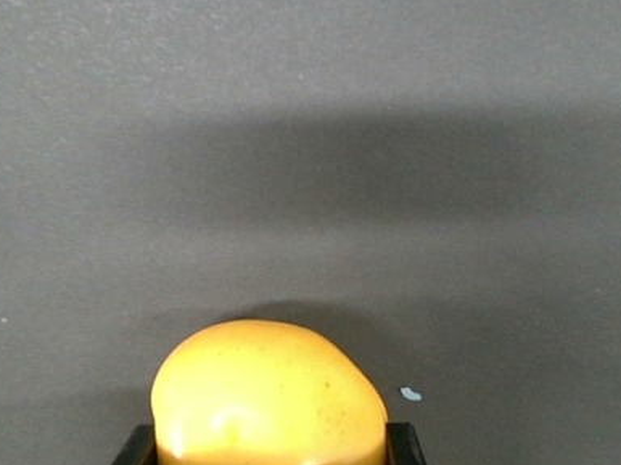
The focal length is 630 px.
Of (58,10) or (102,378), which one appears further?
(102,378)

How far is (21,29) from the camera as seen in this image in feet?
0.507

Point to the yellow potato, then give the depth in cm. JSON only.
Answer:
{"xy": [266, 449], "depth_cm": 13.6}

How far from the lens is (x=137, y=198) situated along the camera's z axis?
166mm

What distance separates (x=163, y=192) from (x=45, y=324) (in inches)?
2.02

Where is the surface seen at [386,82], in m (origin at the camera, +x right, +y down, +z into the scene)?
(0.019, -0.038, 0.159)

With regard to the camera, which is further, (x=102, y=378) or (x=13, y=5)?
(x=102, y=378)

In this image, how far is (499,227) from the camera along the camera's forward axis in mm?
169

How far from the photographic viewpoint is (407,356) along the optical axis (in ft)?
0.584

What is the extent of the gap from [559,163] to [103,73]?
12.0 centimetres

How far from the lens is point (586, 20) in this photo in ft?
0.512

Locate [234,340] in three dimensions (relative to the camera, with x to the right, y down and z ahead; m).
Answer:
(-0.019, 0.026, 0.152)

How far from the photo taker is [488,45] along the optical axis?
157 mm

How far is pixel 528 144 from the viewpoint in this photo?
0.163 meters

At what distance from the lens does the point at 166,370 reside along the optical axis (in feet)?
0.502

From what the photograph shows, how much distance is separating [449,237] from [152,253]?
8.1cm

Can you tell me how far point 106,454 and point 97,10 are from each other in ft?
0.409

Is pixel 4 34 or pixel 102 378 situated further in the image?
pixel 102 378
